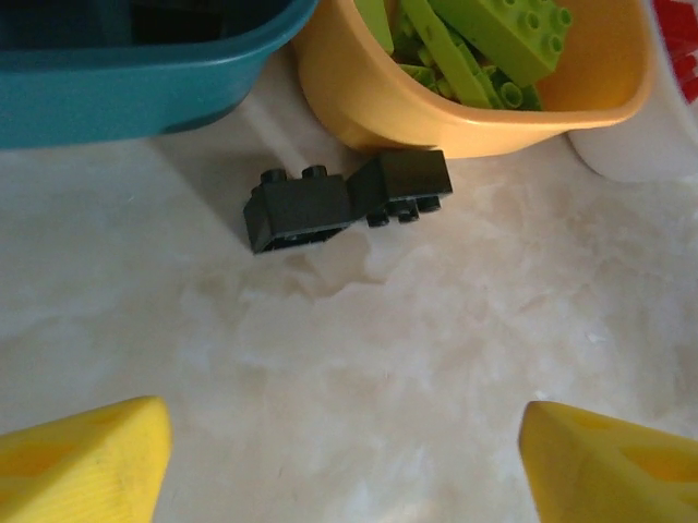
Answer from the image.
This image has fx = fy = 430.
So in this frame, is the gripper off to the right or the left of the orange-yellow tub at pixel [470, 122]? left
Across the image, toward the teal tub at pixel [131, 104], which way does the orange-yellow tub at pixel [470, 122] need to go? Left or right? left
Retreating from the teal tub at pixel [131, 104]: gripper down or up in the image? down
